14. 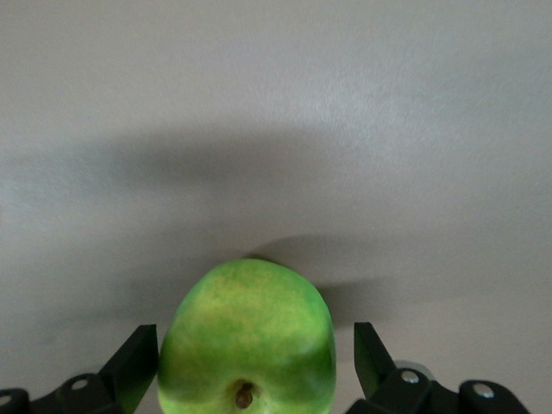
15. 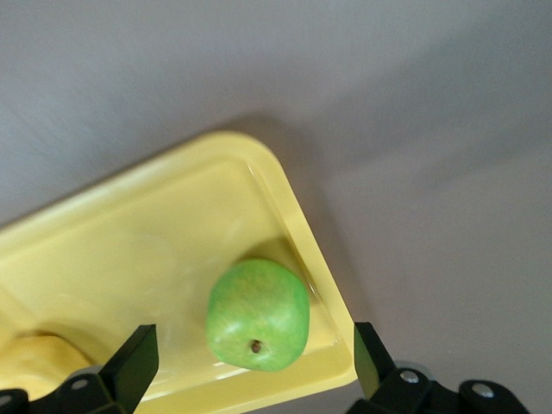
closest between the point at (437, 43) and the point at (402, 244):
The point at (437, 43).
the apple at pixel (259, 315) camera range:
0.221 metres.
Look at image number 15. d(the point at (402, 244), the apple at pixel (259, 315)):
0.132 metres.
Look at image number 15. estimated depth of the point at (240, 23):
0.195 metres.
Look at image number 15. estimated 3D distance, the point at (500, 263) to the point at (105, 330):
0.363 metres.
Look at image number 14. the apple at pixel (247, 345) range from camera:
0.123 metres.
